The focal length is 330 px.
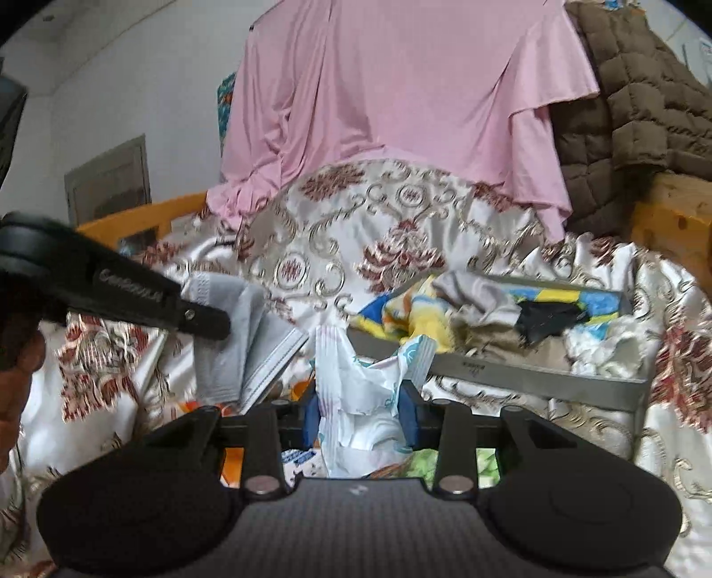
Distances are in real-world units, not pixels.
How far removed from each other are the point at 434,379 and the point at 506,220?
1.333 feet

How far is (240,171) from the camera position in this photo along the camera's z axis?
3.508 ft

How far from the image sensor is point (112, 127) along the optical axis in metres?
1.173

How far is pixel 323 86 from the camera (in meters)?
0.942

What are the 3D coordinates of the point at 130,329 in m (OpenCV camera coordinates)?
(-0.282, 0.026, 0.335)

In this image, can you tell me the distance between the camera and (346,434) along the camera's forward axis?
129mm

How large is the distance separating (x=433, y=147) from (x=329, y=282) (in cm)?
62.7

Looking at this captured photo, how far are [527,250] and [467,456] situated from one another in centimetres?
59.7

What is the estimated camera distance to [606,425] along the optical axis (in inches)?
9.00

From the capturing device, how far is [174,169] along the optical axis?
1.229 metres

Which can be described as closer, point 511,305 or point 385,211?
point 511,305

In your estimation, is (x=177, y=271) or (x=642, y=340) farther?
(x=177, y=271)

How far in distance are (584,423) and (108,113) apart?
2130 mm

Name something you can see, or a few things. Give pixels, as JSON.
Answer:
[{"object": "green-patterned bag", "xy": [424, 464]}, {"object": "orange packet", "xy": [232, 463]}]

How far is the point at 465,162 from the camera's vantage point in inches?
35.41

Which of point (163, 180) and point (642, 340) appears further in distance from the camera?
point (163, 180)

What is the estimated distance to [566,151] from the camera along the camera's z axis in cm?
61.2

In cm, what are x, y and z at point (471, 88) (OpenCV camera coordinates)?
(35.3, -69.9, 83.1)
